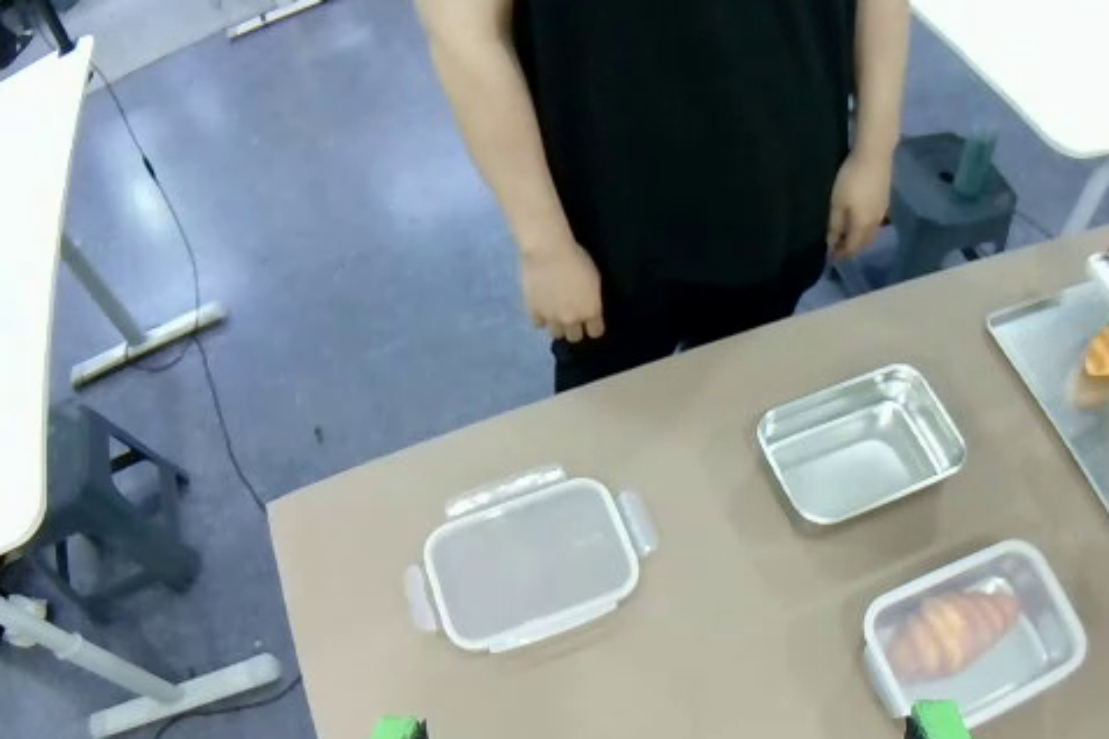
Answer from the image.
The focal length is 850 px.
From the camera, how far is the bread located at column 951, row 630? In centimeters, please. 70.6
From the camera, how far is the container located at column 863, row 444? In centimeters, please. 84.1
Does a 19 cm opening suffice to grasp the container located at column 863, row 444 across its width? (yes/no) Yes
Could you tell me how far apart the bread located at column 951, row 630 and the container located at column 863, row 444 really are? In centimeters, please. 22.3
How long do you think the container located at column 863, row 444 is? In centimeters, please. 18.2
